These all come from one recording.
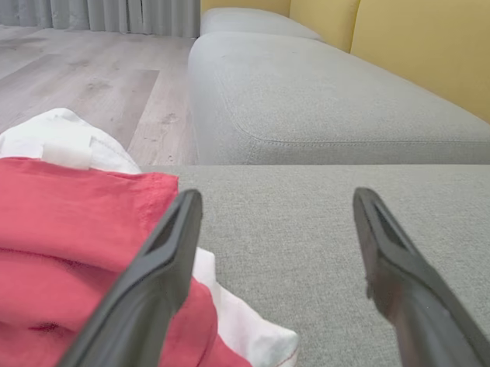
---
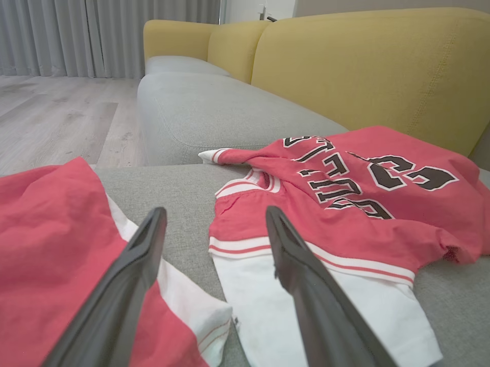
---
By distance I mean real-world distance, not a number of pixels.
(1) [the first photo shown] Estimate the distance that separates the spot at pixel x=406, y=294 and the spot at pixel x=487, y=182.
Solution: about 41.4cm
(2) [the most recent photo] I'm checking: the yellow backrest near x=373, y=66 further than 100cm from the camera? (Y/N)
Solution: N
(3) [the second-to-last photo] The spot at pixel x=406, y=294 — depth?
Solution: about 7.0cm
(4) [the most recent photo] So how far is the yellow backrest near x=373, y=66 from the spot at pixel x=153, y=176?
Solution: about 74.0cm
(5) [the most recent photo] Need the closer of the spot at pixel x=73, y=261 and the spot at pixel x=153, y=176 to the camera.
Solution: the spot at pixel x=73, y=261
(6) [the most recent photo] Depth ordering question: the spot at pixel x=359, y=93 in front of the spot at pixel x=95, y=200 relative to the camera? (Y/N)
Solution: N
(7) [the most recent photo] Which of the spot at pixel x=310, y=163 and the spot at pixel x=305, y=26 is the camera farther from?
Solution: the spot at pixel x=305, y=26
